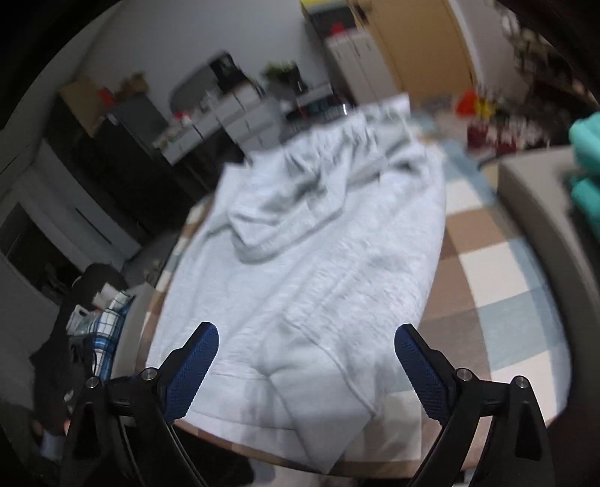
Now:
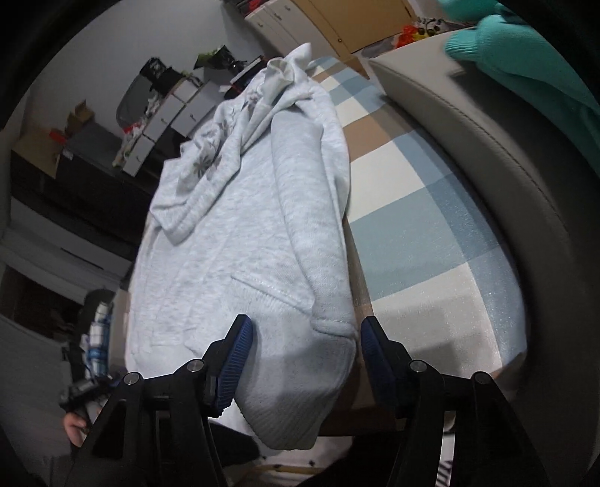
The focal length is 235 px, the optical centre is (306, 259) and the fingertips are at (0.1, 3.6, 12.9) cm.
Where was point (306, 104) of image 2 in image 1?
[421, 168]
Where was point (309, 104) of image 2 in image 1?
[423, 168]
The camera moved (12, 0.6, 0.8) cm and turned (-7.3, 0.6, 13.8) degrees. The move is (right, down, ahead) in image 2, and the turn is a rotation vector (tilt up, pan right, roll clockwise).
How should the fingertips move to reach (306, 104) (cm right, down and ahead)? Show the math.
In image 1: (421, 168)
Lens distortion: too large to triangulate
Estimated depth ≈ 23.9 cm
Right of the camera ≈ 0.1 cm
Down from the camera ≈ -18.8 cm
From the fingertips = (right, down, depth) - fingertips = (0.1, -18.8, 23.9) - (0.1, 3.6, 12.9) = (0.0, -22.4, 11.0) cm
Between the fingers? no
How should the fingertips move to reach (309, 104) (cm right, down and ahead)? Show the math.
In image 1: (423, 168)
Lens distortion: too large to triangulate
Estimated depth ≈ 23.8 cm
Right of the camera ≈ 0.4 cm
Down from the camera ≈ -18.8 cm
From the fingertips = (right, down, depth) - fingertips = (0.4, -18.8, 23.8) - (0.1, 3.6, 12.9) = (0.3, -22.4, 10.9) cm
Between the fingers? no
